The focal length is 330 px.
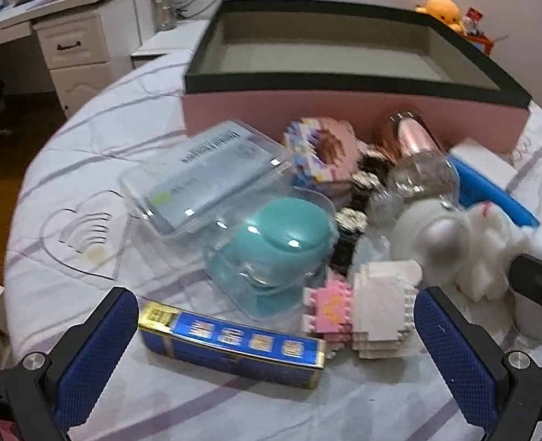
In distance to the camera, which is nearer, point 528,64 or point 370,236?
point 370,236

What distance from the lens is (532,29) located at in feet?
3.331

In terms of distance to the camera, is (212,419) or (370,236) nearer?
(212,419)

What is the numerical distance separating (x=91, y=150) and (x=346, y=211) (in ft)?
0.654

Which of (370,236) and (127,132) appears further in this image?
(127,132)

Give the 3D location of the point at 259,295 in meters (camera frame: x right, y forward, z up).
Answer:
(-0.006, 0.152, -0.035)

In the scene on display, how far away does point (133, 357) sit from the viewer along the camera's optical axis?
13.6cm

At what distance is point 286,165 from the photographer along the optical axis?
0.188 m

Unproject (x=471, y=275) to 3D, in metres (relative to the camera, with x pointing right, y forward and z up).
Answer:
(0.102, 0.146, -0.030)

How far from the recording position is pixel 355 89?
0.668 feet

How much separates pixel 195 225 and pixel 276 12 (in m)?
0.335

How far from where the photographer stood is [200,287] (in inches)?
6.39

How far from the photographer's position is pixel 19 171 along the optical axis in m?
1.266

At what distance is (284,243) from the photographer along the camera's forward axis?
5.97 inches

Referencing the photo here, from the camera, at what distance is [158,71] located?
0.326 m

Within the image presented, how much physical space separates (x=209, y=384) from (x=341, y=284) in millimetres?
73

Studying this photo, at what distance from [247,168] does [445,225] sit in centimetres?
10.8

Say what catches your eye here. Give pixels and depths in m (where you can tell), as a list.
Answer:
- clear shell (276, 249)
- clear plastic case (200, 172)
- pink-and-white brick model (367, 308): 0.131 m
